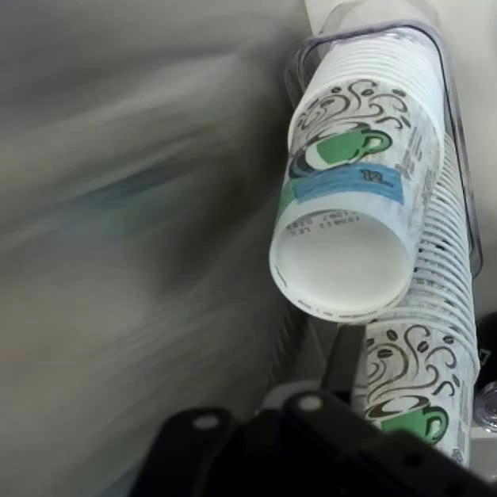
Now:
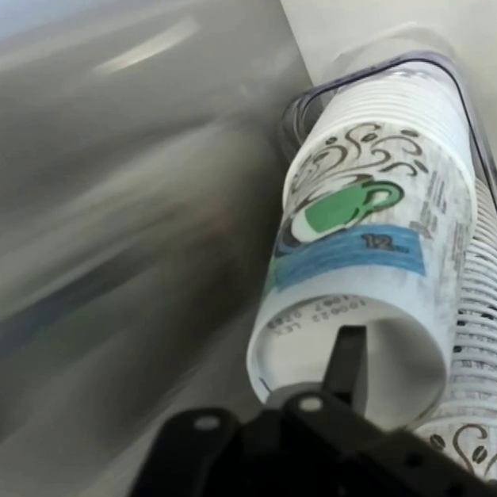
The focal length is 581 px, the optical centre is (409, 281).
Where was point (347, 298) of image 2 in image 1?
[347, 214]
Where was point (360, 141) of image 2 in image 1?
[360, 94]
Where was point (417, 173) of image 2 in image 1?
[402, 126]
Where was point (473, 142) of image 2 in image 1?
[446, 102]
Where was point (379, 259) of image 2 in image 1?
[372, 189]
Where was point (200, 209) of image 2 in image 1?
[220, 131]
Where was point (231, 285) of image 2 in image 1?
[238, 196]
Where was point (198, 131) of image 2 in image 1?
[221, 63]
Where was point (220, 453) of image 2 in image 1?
on the gripper
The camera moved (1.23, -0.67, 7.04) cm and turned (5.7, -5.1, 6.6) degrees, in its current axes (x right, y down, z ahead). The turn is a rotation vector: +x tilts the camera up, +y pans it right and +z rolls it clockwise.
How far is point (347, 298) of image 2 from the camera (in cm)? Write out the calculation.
Same point in image 1: (347, 214)
Lens distortion: small
Without the rotation = (347, 214) rotated by (-5.7, 5.1, -6.6) degrees = (395, 277)
Disparity in x = 395 - 347 = 48 px
Pixels from centre = 395 - 409 = -14 px
Depth = (focal length * move right - pixels from centre * move ahead) / disparity = (581 * 1.23 - (-14) * 7.04) / 48 = (714.63 - (-98.56)) / 48 = 813.19 / 48 = 16.9 cm
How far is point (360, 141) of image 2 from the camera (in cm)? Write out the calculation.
Same point in image 1: (360, 94)
Lens distortion: small
Without the rotation = (360, 94) rotated by (-5.7, 5.1, -6.6) degrees = (395, 160)
Disparity in x = 395 - 360 = 35 px
Pixels from centre = 395 - 409 = -14 px
Depth = (focal length * move right - pixels from centre * move ahead) / disparity = (581 * 1.23 - (-14) * 7.04) / 35 = (714.63 - (-98.56)) / 35 = 813.19 / 35 = 23.2 cm
